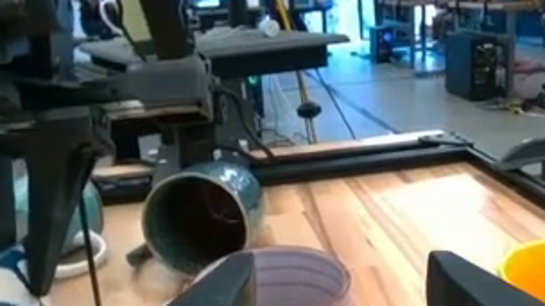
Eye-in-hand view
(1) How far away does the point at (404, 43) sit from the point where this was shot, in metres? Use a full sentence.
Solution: The camera sees the point at (404, 43) at a depth of 5.67 meters.
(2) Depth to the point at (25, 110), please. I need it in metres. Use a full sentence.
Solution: The depth at the point at (25, 110) is 0.26 meters.
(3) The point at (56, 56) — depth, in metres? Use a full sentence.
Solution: From the lens, the point at (56, 56) is about 0.26 meters away.
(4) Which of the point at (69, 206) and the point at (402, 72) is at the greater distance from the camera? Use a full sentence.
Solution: Out of the point at (69, 206) and the point at (402, 72), the one further from the camera is the point at (402, 72).
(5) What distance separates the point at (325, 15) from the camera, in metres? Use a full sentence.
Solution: The distance between the lens and the point at (325, 15) is 5.54 meters.
